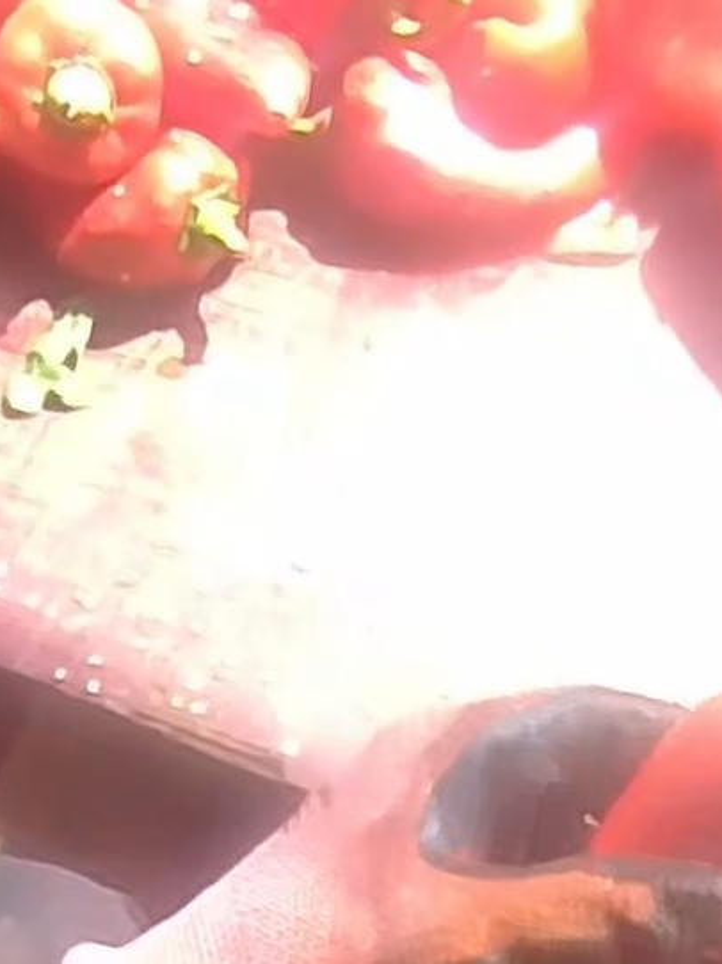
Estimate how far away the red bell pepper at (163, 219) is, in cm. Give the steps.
Edge pixels: (55, 246), (248, 246)
Real size ≈ 8.0 cm
Size in pixels = 248 − 55 = 193 px
Focal length ≈ 1330 px
Depth = focal length × real size ÷ size in pixels = 1330 × 8.0 ÷ 193 = 55.1 cm
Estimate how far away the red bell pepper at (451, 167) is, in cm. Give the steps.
Edge pixels: (340, 84), (602, 197)
Real size ≈ 12.3 cm
Size in pixels = √((602 − 340)² + (197 − 84)²) = 285 px
Depth = focal length × real size ÷ size in pixels = 1330 × 12.3 ÷ 285 = 57.4 cm
